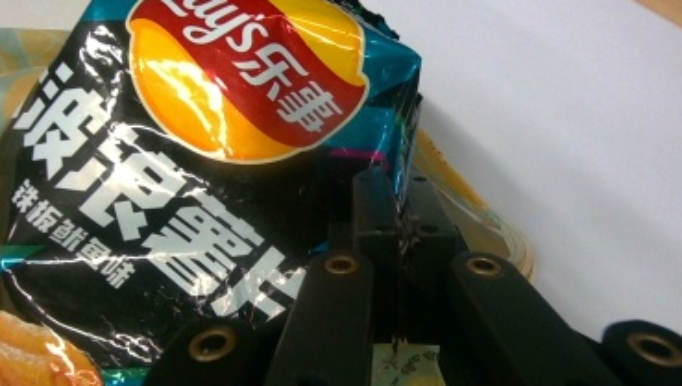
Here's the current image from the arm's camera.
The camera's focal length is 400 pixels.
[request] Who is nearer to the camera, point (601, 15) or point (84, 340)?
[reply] Point (84, 340).
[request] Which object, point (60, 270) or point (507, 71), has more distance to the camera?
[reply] Point (507, 71).
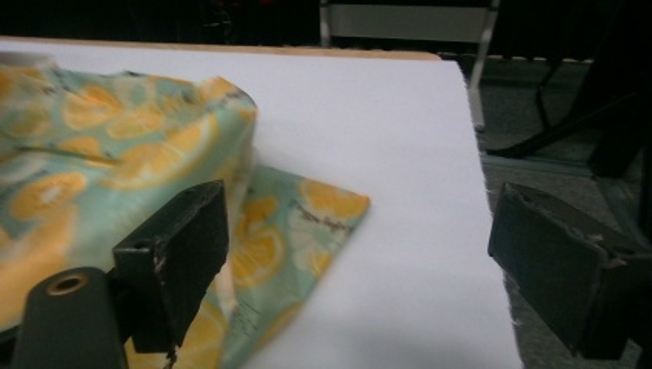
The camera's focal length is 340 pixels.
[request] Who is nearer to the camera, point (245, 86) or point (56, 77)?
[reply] Point (56, 77).
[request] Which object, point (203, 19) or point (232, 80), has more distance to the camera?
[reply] Point (203, 19).
